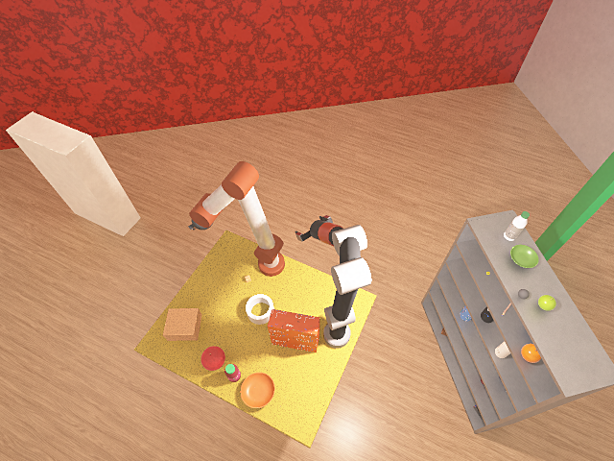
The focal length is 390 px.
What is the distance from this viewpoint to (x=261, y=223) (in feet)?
4.517

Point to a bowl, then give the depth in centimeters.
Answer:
[257, 390], 135.2 centimeters

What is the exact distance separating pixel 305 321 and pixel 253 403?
335 millimetres

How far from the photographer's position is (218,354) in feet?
4.458

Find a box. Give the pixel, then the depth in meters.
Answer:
(182,325), 1.434 meters

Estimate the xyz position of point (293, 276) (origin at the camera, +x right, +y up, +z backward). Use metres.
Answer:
(-0.058, -0.190, -1.611)

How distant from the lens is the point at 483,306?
1885mm

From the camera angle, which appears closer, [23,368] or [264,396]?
[264,396]

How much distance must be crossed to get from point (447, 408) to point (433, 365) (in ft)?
0.790

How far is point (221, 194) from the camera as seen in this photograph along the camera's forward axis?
1277 mm

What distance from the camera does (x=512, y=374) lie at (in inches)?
66.90

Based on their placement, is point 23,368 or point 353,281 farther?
point 23,368

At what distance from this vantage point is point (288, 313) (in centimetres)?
131.7

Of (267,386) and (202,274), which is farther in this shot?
(202,274)

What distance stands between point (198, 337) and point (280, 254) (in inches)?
17.77

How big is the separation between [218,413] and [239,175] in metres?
1.531

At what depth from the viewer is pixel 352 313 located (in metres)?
1.273

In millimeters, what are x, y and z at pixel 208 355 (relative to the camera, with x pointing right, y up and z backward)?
(-340, -433, -1352)

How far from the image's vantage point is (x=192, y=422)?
6.977 ft
